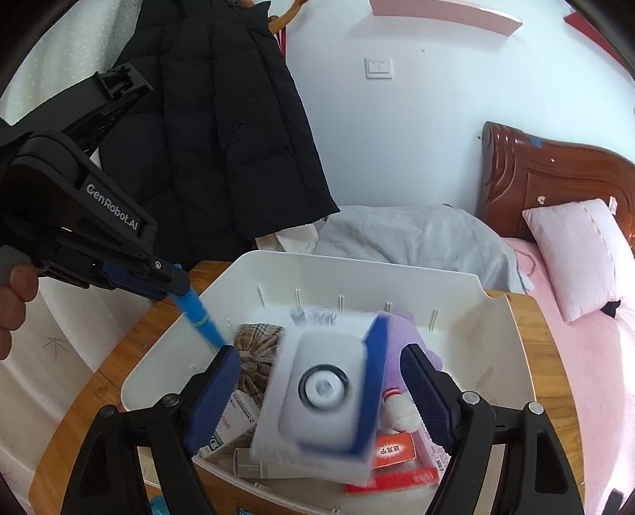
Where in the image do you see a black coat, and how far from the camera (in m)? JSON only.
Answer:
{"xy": [222, 130], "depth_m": 0.372}

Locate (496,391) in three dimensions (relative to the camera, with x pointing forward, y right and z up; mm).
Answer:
(155, 160, -115)

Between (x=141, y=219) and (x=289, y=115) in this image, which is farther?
(x=289, y=115)

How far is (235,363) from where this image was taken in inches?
3.64

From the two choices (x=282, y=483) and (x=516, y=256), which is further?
(x=516, y=256)

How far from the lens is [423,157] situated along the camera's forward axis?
2.410ft

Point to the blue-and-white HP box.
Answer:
(330, 394)

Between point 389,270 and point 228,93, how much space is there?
1.302 ft

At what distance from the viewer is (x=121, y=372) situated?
9.53 inches

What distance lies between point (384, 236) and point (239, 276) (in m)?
0.376

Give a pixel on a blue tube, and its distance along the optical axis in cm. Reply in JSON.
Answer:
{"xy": [199, 315], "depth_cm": 20.7}

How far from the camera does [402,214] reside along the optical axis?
629mm

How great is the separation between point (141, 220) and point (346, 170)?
0.796 m

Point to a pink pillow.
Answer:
(575, 255)

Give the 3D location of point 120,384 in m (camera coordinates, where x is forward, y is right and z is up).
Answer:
(0.224, -0.270, -0.161)

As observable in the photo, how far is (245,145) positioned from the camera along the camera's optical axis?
1.262 ft

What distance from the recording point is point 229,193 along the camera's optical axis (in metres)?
0.433

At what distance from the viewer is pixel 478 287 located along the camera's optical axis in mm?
232

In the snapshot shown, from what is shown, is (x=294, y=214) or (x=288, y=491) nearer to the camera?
(x=288, y=491)

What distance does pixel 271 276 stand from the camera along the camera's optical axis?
12.56 inches

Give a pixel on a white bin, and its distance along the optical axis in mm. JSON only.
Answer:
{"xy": [499, 319], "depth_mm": 195}

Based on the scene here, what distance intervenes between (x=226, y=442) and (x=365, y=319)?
20.8 cm
